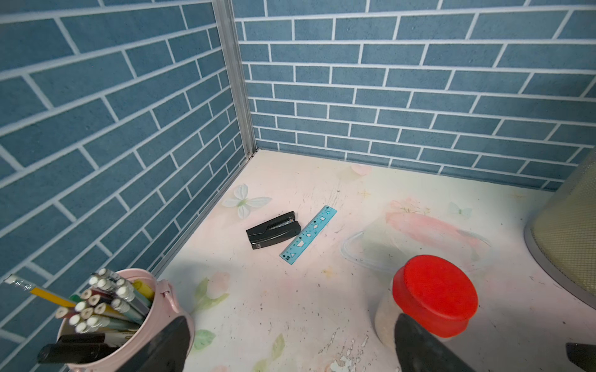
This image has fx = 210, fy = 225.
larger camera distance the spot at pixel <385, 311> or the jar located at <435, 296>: The spot at pixel <385, 311>.
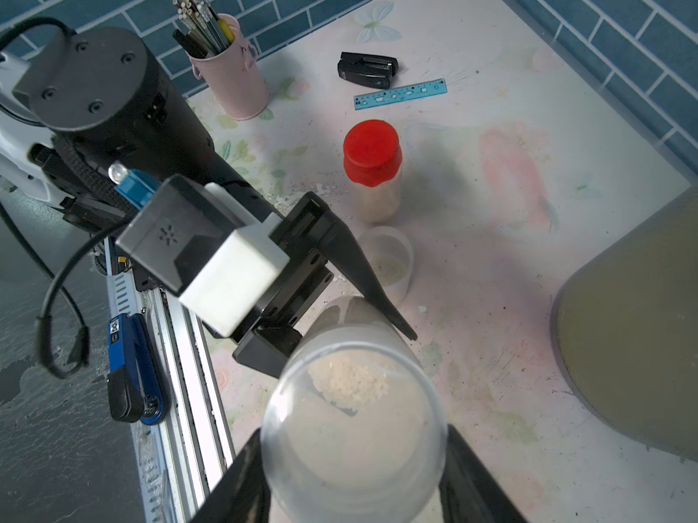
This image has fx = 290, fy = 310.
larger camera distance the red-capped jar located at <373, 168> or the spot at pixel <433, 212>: The spot at pixel <433, 212>.
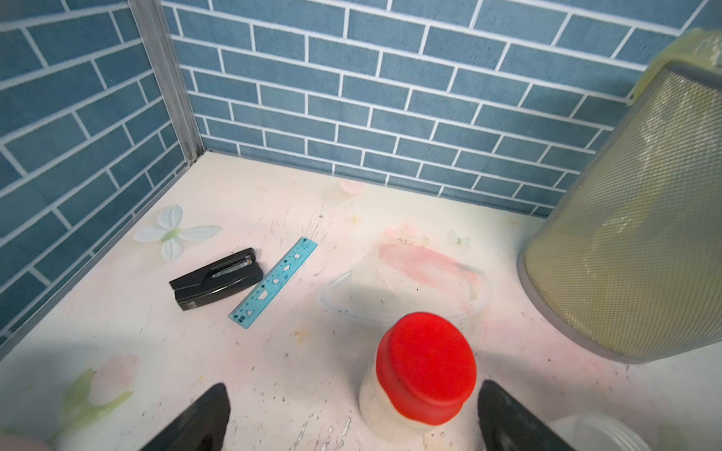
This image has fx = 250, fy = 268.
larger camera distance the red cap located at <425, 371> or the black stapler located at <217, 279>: The black stapler.
